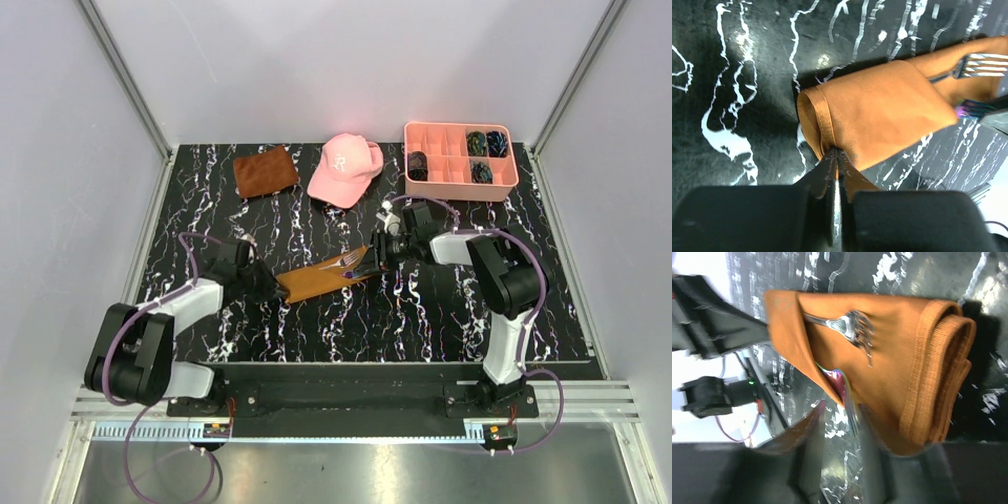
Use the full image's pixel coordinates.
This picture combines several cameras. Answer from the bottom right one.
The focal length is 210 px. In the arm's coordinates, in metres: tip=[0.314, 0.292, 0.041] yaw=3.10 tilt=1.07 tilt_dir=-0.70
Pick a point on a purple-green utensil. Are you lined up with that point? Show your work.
Purple-green utensil: pixel (848, 392)
Spot straight below the gripper: (861, 400)
Error right in the picture ≈ -0.013 m
Error up in the picture ≈ 0.003 m
Picture right, in the arm's axes = (cos(yaw), sin(yaw)) = (cos(3.10), sin(3.10)) = (-0.999, 0.042)
Picture up, in the arm's axes = (-sin(yaw), cos(yaw)) = (-0.042, -0.999)
Move = error right × picture right + error up × picture up = -0.013 × (-0.999, 0.042) + 0.003 × (-0.042, -0.999) = (0.013, -0.004) m
Goal = tip + move = (0.314, 0.292) + (0.013, -0.004) = (0.327, 0.288) m
Distance to move = √(0.013² + (-0.004)²) = 0.014 m
Lined up (within 0.02 m)? 0.014 < 0.02, so yes
